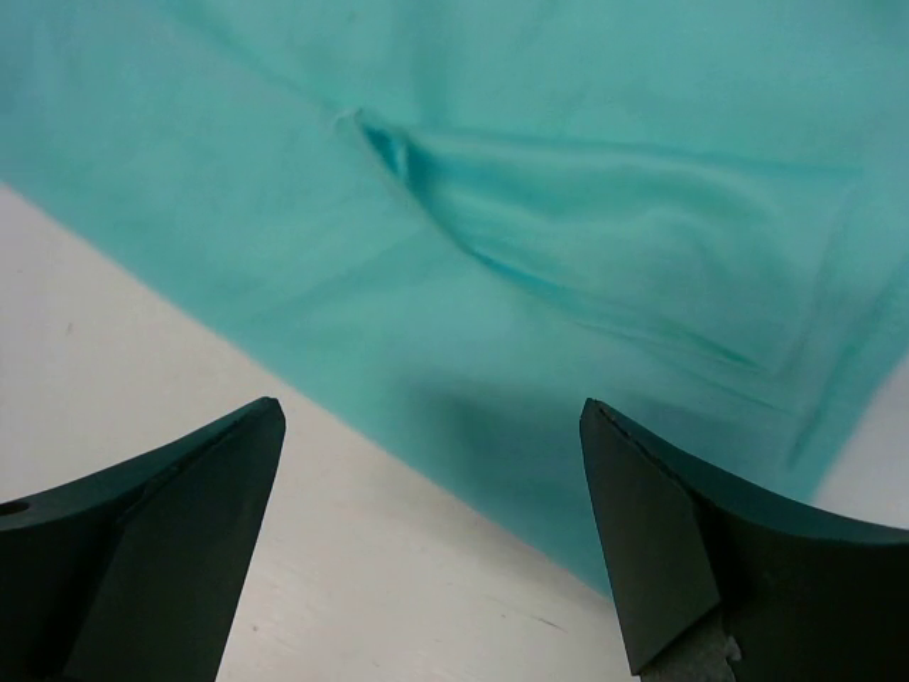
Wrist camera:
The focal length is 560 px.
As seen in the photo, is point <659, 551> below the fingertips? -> Yes.
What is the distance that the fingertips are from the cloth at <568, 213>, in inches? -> That's about 3.6 inches.
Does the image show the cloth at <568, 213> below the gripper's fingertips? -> No.
